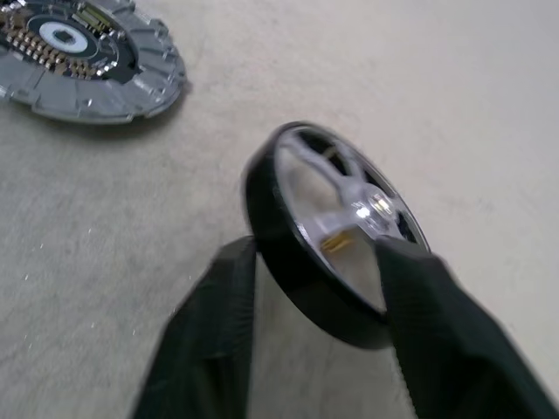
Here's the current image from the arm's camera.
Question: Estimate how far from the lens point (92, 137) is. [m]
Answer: 0.116

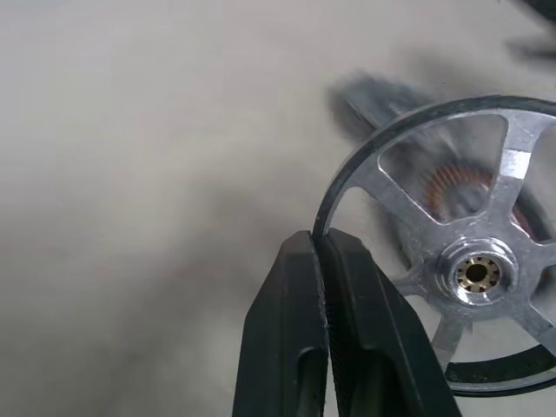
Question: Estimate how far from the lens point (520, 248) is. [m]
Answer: 0.087

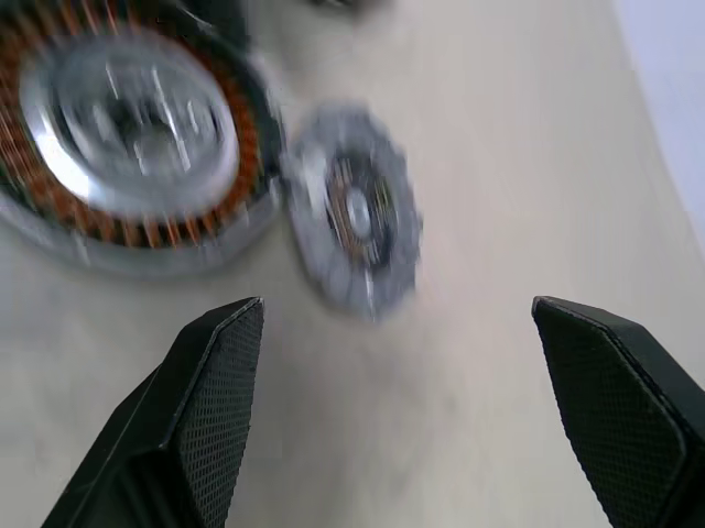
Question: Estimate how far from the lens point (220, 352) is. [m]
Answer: 0.073

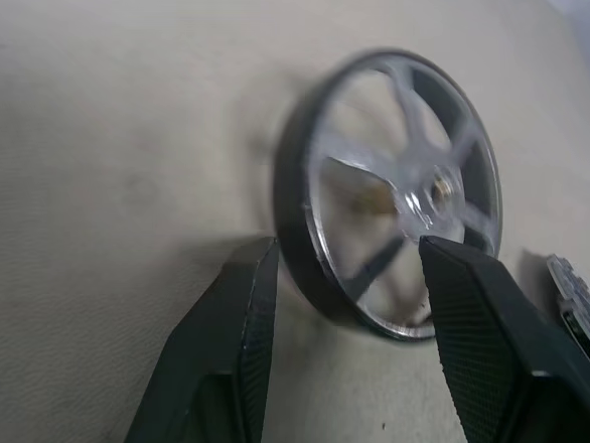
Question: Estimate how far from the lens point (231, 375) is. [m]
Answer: 0.062

